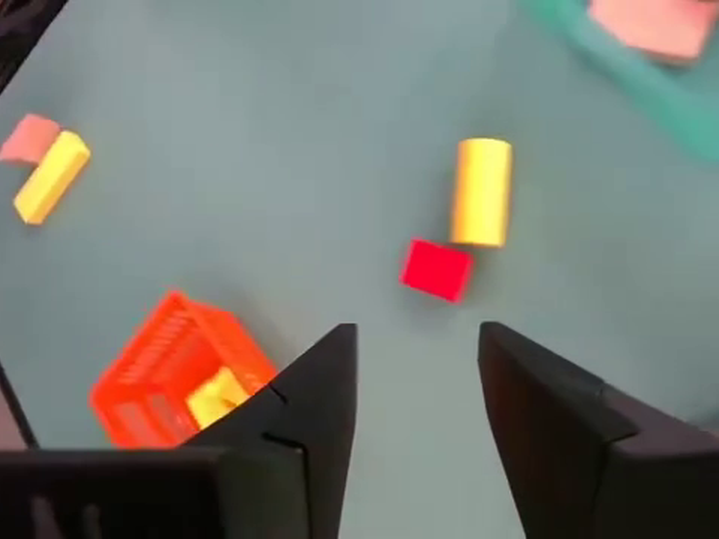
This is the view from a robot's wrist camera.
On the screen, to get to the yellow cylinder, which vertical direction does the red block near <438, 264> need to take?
up
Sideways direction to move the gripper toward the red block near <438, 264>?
right
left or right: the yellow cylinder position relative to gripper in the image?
right
